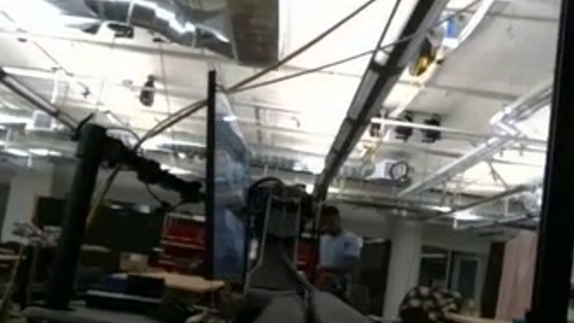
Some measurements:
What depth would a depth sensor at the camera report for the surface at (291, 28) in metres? Around 3.92 m
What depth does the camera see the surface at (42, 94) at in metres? Around 5.14 m
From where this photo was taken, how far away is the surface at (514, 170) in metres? Around 5.10 m
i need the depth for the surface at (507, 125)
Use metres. Around 4.59 m
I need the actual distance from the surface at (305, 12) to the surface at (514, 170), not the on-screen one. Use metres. Around 2.56 m
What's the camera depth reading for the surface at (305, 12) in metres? Around 3.75 m
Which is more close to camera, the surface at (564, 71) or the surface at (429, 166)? The surface at (564, 71)
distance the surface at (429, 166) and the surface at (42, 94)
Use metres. Around 3.61 m
